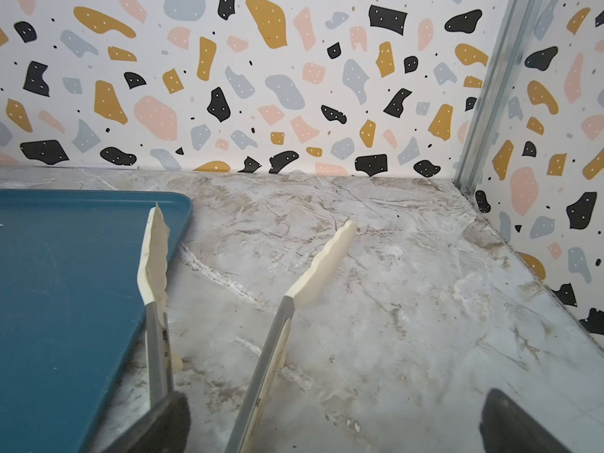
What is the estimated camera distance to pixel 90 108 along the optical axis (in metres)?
0.471

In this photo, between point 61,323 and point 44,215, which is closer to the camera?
point 61,323

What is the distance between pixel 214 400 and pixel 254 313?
0.070 meters

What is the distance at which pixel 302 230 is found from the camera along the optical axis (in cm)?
35.4

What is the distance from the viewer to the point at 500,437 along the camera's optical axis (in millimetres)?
76

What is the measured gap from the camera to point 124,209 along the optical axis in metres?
0.372

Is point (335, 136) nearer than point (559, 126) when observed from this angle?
No

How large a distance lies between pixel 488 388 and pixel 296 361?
140mm

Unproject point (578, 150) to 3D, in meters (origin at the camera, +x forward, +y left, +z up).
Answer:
(0.317, -0.321, 0.083)

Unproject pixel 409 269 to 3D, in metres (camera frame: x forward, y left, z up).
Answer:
(0.300, -0.111, -0.042)

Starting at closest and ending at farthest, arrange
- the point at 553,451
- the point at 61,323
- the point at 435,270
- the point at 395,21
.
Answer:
1. the point at 553,451
2. the point at 61,323
3. the point at 435,270
4. the point at 395,21

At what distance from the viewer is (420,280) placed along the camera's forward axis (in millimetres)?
288

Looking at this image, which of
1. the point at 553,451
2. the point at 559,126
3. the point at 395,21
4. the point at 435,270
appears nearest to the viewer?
the point at 553,451

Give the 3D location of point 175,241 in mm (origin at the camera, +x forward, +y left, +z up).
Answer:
(321, 125, -15)

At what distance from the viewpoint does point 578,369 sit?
21.0cm

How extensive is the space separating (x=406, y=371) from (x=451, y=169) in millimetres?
406

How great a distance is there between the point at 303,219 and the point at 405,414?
230mm

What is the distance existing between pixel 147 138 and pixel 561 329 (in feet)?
1.856

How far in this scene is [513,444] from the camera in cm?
7.0

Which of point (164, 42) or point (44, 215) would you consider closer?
point (44, 215)

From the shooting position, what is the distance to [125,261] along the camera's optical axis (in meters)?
0.299

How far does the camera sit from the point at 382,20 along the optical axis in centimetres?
40.8

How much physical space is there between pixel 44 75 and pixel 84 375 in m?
0.418
